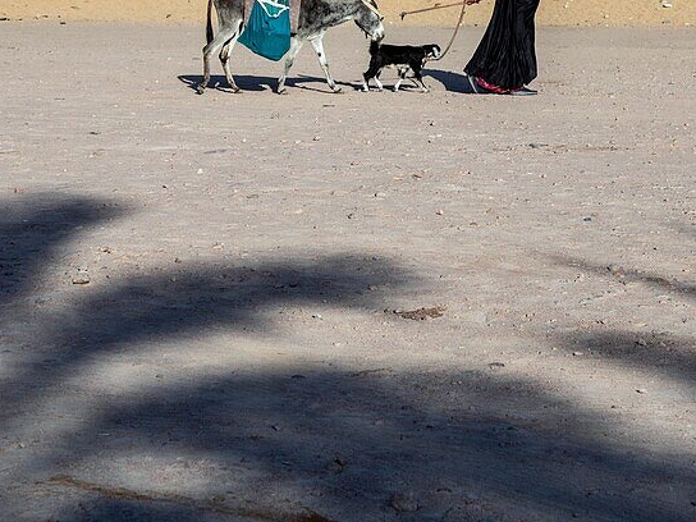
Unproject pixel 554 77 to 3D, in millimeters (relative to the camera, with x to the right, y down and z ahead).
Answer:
(2815, -2505, 19793)

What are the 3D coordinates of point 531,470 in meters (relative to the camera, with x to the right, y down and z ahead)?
(0.60, 0.69, 4.82)

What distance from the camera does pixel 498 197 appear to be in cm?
1005

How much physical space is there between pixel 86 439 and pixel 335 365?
1.33 metres

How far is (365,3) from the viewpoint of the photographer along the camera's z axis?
17199 mm

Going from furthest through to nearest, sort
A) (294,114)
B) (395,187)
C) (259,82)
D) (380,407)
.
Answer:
(259,82) > (294,114) > (395,187) > (380,407)

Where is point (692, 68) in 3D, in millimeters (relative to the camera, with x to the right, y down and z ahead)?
(4888, -2730, 20424)

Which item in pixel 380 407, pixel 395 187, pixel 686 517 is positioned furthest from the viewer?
pixel 395 187

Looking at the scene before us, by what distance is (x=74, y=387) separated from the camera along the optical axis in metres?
5.82

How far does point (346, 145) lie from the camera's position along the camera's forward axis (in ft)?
41.9

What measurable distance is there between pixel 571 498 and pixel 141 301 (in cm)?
331

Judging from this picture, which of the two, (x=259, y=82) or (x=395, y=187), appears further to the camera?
(x=259, y=82)

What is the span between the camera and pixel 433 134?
13477mm

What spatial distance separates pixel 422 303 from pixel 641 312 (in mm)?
1069

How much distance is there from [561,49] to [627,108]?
9.55 metres

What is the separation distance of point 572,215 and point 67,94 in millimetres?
9148

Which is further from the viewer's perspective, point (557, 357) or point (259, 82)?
point (259, 82)

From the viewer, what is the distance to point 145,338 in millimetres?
6611

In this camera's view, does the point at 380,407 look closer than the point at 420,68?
Yes

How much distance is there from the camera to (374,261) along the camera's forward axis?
811cm

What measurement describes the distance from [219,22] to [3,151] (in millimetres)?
5745

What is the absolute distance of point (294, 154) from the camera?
40.2 ft

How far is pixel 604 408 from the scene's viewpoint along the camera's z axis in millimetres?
5513
